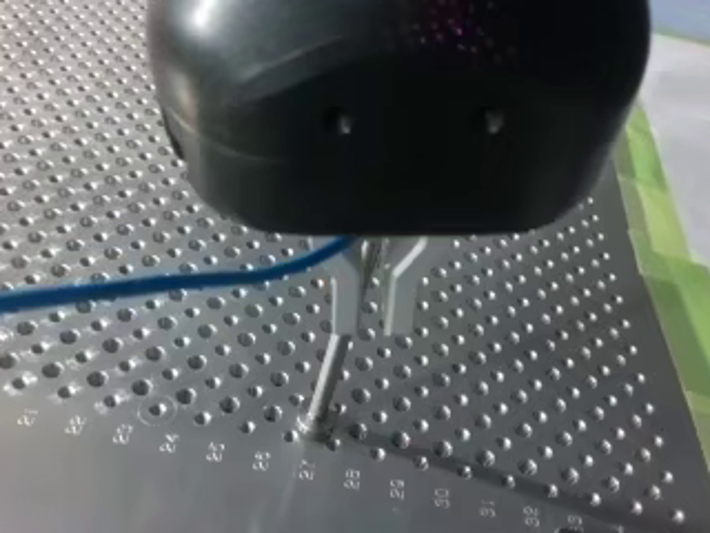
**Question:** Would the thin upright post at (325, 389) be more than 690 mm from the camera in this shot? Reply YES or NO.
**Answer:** NO

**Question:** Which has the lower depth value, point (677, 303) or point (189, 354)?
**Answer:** point (189, 354)

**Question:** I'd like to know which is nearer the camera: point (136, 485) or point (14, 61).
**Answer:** point (136, 485)

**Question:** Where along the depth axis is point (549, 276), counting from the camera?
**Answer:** about 419 mm

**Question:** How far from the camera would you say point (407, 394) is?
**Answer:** about 329 mm

